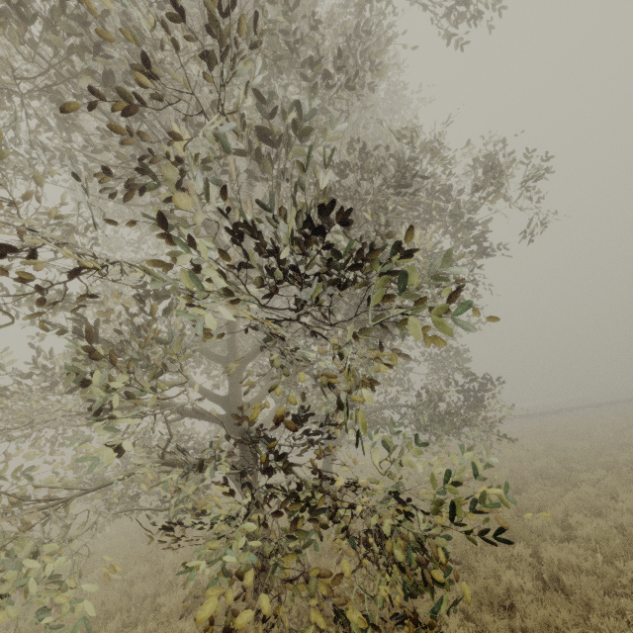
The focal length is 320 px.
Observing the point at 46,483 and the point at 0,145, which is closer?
the point at 0,145

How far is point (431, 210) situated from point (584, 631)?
301 inches

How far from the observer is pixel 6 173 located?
4043 mm

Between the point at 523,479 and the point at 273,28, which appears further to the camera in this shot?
the point at 523,479

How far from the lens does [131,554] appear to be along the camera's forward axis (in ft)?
29.6

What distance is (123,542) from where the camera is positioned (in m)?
10.2

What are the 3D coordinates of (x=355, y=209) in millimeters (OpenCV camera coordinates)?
(680, -1867, 5508)

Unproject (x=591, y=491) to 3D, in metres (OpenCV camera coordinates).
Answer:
(8.15, 5.16, 9.36)

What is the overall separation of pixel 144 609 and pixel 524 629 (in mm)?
7142

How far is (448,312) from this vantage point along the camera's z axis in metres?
2.08

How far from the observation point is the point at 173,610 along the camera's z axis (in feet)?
20.7

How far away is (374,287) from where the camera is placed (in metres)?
2.30

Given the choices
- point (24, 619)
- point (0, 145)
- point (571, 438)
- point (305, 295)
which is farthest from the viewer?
point (571, 438)

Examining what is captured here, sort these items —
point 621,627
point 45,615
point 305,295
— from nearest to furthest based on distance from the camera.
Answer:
point 305,295 → point 45,615 → point 621,627

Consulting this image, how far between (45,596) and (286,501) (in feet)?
8.05

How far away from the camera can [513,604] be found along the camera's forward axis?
5.68 m

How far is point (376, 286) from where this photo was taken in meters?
2.29

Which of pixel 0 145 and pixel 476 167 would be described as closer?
pixel 0 145

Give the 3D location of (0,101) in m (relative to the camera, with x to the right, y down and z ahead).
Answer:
(-4.12, -2.80, 4.12)

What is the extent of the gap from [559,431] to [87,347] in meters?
25.4

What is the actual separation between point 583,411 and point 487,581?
28.8 metres

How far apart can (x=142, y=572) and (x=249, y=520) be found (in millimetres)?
7143

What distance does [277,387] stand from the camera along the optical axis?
218 centimetres
